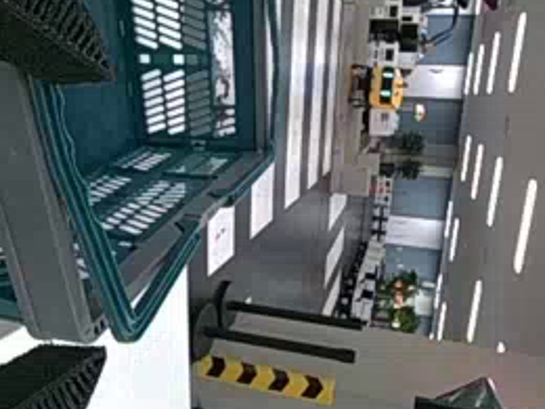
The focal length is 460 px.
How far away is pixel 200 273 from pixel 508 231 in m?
5.810

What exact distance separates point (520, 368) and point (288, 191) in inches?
92.14

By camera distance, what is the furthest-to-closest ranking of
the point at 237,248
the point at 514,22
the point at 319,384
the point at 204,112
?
the point at 514,22 → the point at 237,248 → the point at 319,384 → the point at 204,112

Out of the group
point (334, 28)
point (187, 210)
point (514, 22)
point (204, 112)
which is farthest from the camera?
point (514, 22)

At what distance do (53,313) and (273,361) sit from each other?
2576 millimetres

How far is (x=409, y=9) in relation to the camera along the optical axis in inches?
351.01

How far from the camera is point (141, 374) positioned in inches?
22.37

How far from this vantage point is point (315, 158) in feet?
17.444

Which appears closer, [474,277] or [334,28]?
[334,28]

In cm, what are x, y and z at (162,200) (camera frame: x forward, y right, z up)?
(37.4, -9.0, 0.3)

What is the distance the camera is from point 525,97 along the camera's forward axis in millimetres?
6790

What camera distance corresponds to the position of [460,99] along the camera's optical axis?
11.496 meters

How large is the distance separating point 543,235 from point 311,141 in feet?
9.523

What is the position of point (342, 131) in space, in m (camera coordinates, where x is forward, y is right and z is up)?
(6.722, 1.036, 1.082)

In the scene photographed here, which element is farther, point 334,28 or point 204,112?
point 334,28

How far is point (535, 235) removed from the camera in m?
5.500

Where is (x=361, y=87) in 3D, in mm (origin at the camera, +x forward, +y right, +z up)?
(6799, 1330, 1753)

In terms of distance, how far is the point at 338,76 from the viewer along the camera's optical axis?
19.886 ft

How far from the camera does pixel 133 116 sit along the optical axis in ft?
1.588

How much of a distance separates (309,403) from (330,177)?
4330 millimetres

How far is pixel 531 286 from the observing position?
5375 millimetres

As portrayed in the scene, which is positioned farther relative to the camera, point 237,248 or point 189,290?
point 237,248

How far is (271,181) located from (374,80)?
370.4 centimetres
